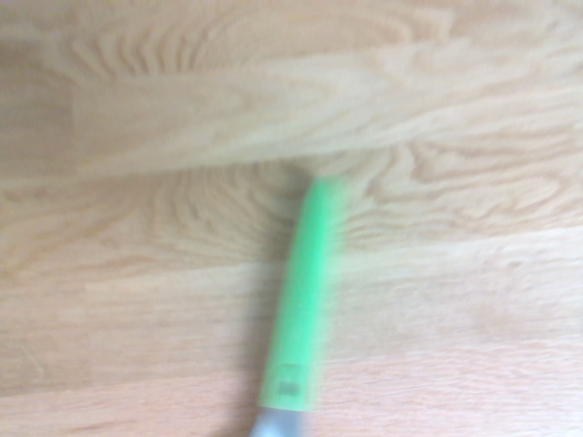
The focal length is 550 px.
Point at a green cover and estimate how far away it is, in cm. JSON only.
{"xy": [294, 354], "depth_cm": 25.3}
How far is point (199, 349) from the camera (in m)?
0.27
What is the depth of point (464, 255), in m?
0.27
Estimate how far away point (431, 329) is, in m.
0.27
